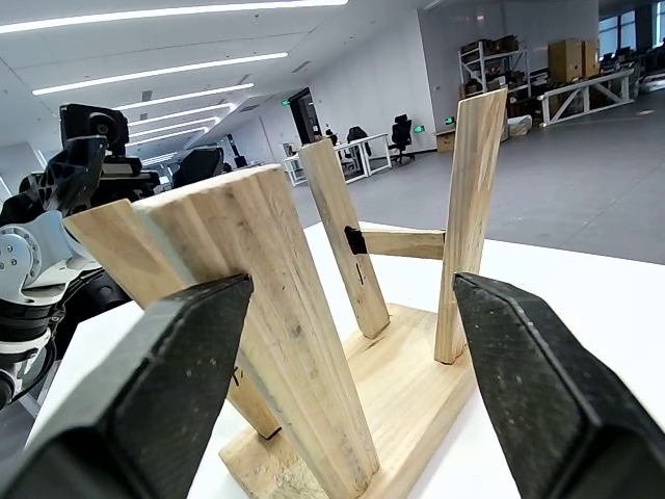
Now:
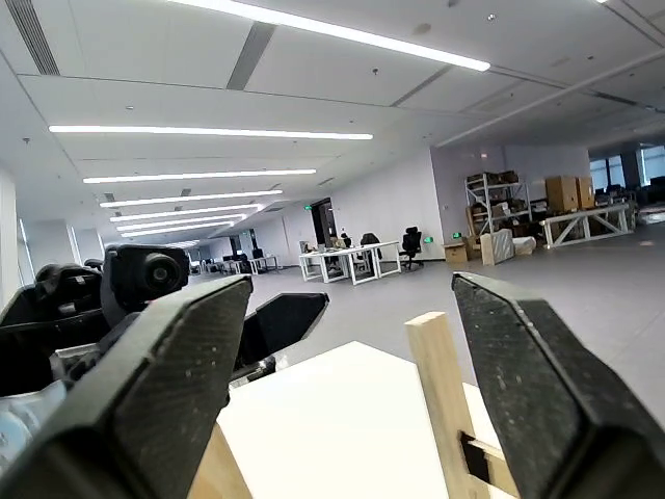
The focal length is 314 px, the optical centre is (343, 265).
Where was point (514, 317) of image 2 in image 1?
on the gripper
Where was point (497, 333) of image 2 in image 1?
on the gripper
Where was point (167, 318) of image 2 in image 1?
on the gripper
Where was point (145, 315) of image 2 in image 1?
on the gripper
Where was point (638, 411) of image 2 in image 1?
on the gripper
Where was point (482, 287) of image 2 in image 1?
on the gripper
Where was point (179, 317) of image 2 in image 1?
on the gripper
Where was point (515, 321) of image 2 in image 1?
on the gripper
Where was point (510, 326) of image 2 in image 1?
on the gripper
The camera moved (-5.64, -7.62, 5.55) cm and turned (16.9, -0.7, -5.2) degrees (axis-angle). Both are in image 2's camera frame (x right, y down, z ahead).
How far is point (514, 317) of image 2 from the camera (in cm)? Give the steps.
In image 1: it moves with the camera, so can't triangulate
Estimated depth ≈ 6.7 cm
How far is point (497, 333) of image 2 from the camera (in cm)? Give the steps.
In image 1: it moves with the camera, so can't triangulate
Estimated depth ≈ 7.4 cm
